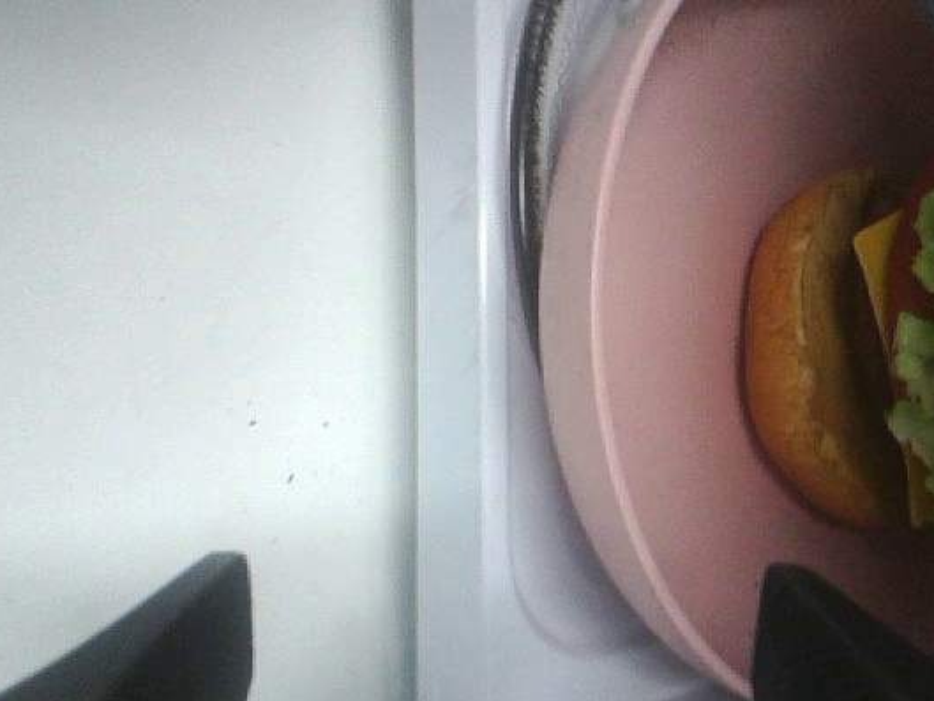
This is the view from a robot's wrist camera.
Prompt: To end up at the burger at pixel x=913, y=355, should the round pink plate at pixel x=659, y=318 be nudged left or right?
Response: right

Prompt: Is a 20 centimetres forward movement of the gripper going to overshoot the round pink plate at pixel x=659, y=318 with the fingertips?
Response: yep

